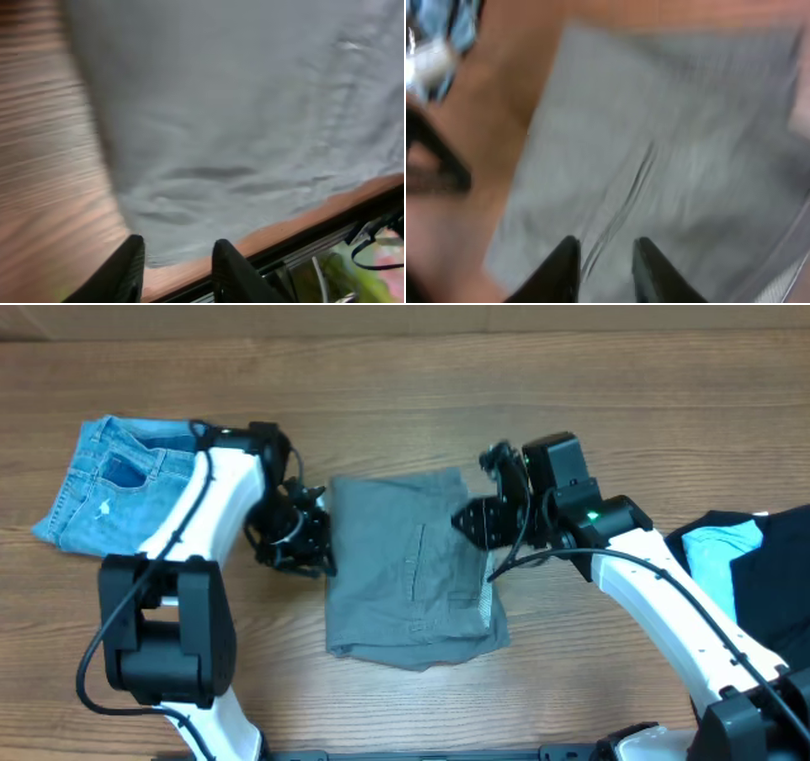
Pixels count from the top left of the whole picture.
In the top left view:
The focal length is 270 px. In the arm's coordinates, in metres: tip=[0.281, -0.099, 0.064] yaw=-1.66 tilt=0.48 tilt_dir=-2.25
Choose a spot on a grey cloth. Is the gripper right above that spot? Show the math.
Grey cloth: pixel (247, 110)
Spot straight below the gripper: (123, 128)
Gap right in the picture ≈ 0.082 m
Gap up in the picture ≈ -0.009 m (measured in the arm's xy plane; from this camera angle, the point appears above the landing spot)
Picture right, in the arm's axes = (cos(yaw), sin(yaw)) = (cos(-1.66), sin(-1.66)) = (-0.089, -0.996)
Picture up, in the arm's axes = (-sin(yaw), cos(yaw)) = (0.996, -0.089)
Move = gap right × picture right + gap up × picture up = 0.082 × (-0.089, -0.996) + (-0.009) × (0.996, -0.089) = (-0.016, -0.081) m
Goal = tip + move = (0.281, -0.099) + (-0.016, -0.081) = (0.265, -0.180) m
Distance to move = √((-0.016)² + (-0.081)²) = 0.083 m
Lined up (within 0.02 m)? 0.083 ≥ 0.02, so no
